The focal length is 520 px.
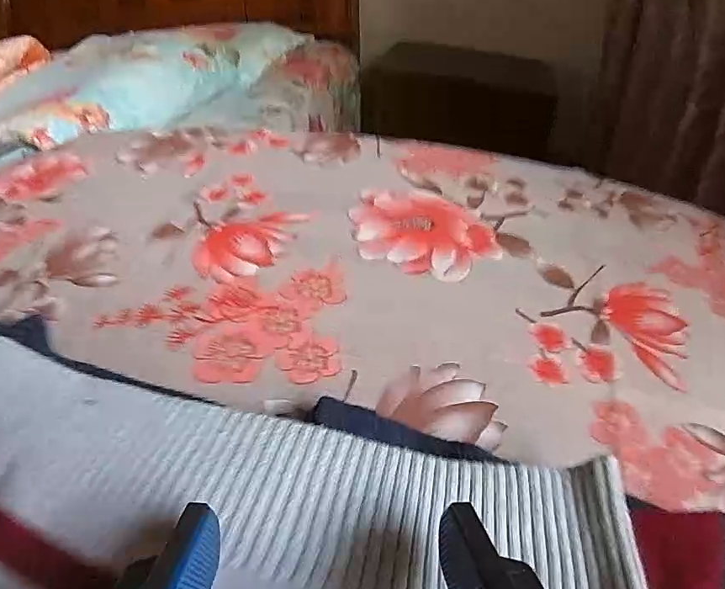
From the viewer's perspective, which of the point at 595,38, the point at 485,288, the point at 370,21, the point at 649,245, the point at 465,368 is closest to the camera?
the point at 465,368

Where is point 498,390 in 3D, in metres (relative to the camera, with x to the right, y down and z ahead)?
(0.052, 0.036, 0.192)

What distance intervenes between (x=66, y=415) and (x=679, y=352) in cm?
25.8

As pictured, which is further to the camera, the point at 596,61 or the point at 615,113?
the point at 596,61

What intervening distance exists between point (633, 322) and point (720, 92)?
645mm

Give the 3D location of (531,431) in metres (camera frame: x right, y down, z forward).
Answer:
(0.063, 0.048, 0.177)

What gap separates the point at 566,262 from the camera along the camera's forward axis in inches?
10.11

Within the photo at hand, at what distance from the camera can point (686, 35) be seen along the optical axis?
73.6 cm

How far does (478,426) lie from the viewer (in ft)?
0.59

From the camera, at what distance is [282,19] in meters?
1.42

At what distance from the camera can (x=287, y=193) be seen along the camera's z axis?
0.30 metres

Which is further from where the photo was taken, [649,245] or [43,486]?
[649,245]

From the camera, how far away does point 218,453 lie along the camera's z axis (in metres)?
0.14

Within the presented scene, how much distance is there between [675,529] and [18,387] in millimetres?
236

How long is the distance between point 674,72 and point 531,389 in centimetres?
94.3

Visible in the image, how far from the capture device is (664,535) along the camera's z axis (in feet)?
0.42

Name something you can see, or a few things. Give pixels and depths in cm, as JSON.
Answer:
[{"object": "dark nightstand", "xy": [459, 92], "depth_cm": 126.6}, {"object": "floral bedsheet", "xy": [426, 294], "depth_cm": 23.4}]

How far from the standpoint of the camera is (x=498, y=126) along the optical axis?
128.1cm
